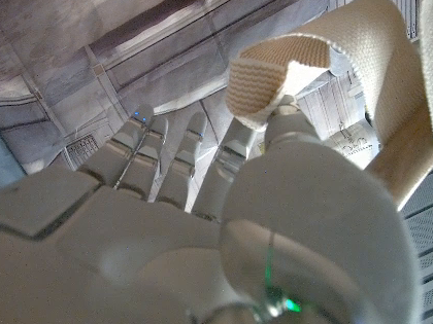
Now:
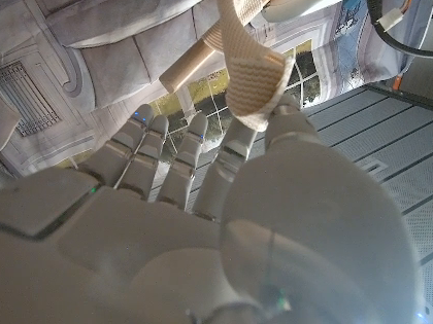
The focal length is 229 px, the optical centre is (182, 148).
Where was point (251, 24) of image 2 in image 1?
[330, 72]
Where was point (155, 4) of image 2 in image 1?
[223, 66]
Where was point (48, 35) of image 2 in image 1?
[119, 108]
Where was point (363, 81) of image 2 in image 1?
out of view
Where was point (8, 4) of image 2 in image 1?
[85, 84]
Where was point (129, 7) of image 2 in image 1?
[197, 72]
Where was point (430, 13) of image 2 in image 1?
out of view
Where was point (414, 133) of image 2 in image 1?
out of view
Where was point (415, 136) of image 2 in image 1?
out of view
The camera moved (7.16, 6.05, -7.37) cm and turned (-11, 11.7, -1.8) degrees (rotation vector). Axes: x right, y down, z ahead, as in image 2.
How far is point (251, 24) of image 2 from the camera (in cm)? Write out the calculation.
Match in image 1: (330, 72)
Lens distortion: small, but non-square pixels can throw off triangulation
Depth by eye ≈ 76.5 cm
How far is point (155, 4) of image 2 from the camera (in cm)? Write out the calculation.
Match in image 1: (223, 66)
Lens distortion: small, but non-square pixels can throw off triangulation
Depth by eye ≈ 63.0 cm
